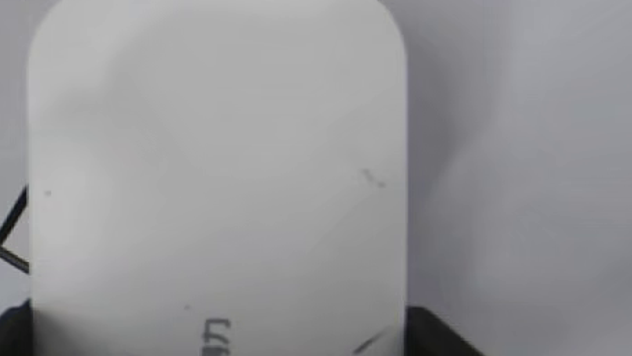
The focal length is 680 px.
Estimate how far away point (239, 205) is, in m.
0.107
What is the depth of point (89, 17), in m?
0.105
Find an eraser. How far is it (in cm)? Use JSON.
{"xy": [219, 207], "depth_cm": 10.7}
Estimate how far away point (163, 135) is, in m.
0.106
